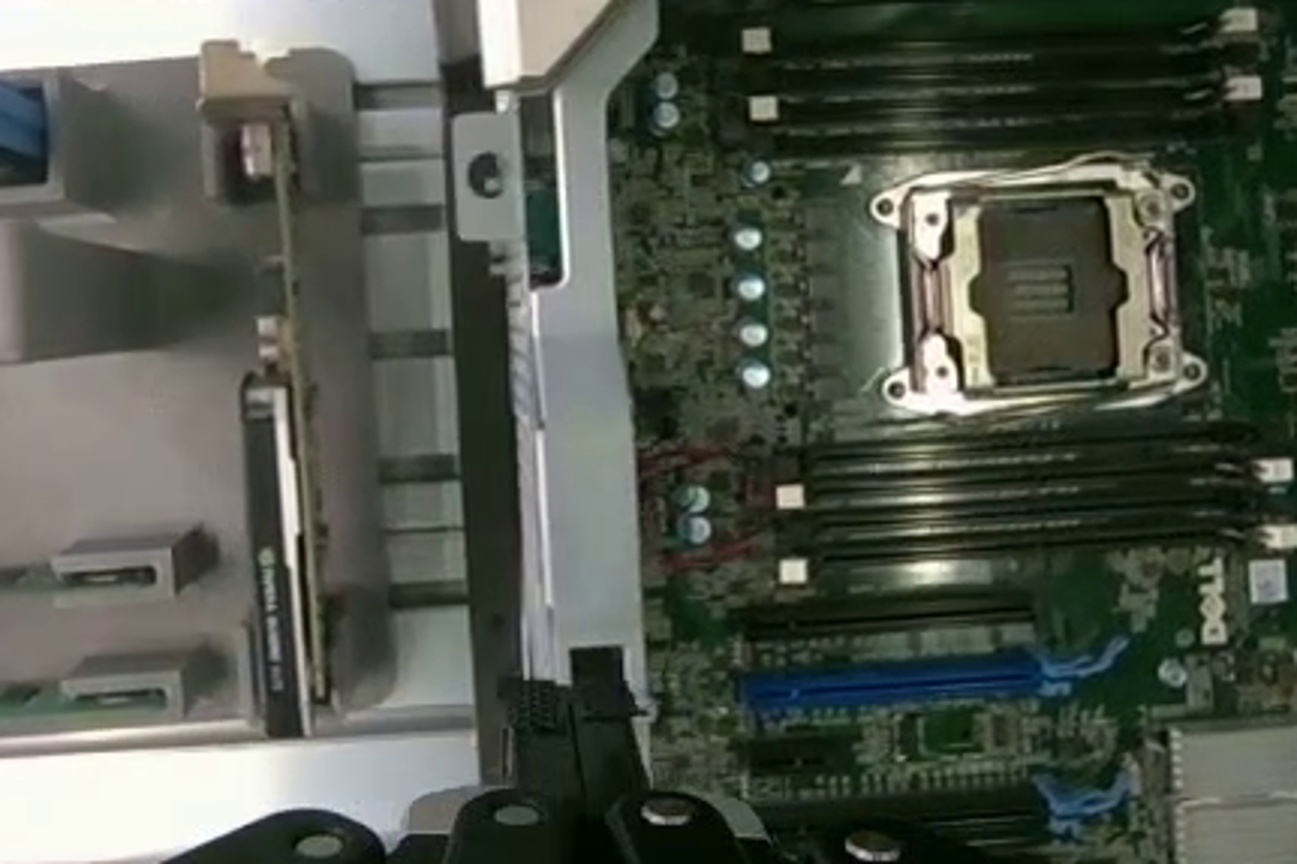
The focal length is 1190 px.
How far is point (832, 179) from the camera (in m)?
0.363
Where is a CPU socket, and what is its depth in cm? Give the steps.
Pixel: (1039, 272)
Edges: (904, 296), (1174, 278)
Size in pixels = √((1174 − 904)² + (296 − 278)²) = 271 px
Real size ≈ 8.5 cm
Distance from the camera = focal length × real size / size in pixels = 1190 × 8.5 / 271 = 37.3 cm
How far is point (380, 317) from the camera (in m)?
0.380
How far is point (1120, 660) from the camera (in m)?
0.363
